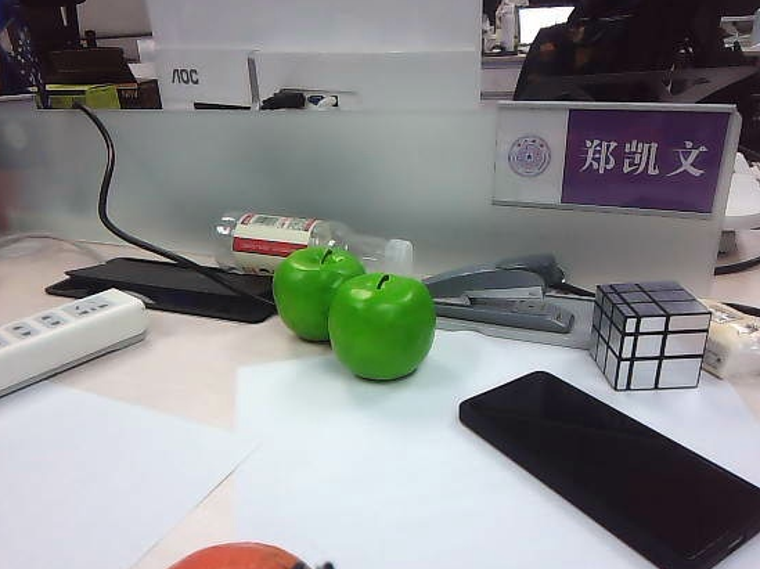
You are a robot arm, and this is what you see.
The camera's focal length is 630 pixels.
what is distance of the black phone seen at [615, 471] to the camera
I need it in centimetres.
35 cm.

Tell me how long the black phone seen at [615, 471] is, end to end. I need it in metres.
0.17 m.

